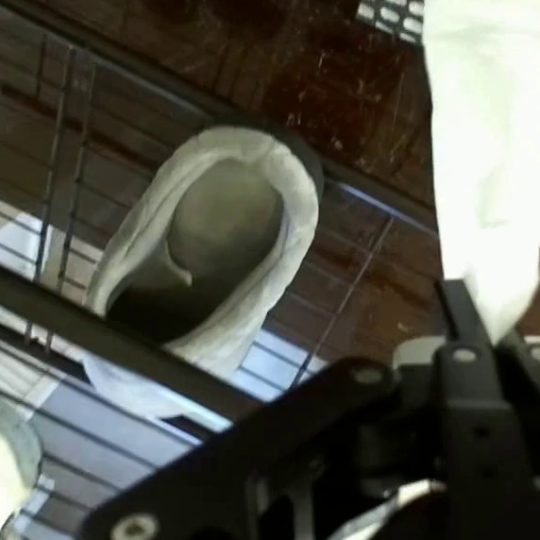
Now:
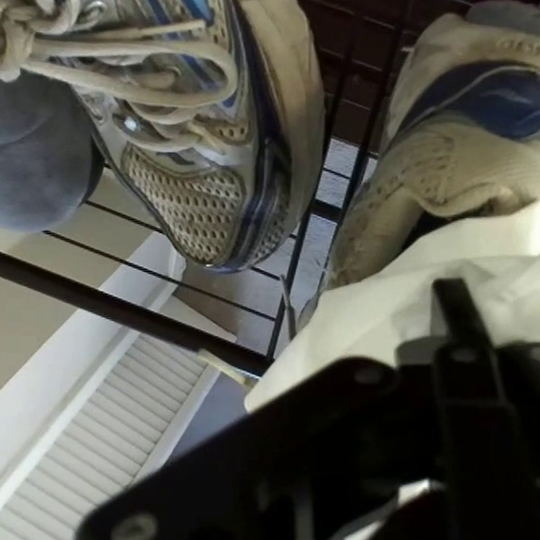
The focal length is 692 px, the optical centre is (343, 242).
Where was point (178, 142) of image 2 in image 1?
out of view
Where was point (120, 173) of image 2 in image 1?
out of view
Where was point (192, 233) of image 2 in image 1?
out of view
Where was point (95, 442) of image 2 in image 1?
out of view
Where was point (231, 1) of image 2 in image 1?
out of view
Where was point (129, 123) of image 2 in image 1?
out of view
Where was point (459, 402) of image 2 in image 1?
on the gripper
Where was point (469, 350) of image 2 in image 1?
on the gripper
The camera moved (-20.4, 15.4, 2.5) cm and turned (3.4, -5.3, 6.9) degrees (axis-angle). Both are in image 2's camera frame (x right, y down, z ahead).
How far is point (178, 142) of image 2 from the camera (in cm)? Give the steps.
Match in image 1: out of view, so can't triangulate
Depth ≈ 25.7 cm
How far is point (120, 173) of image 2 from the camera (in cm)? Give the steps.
Match in image 1: out of view, so can't triangulate
Depth ≈ 30.2 cm
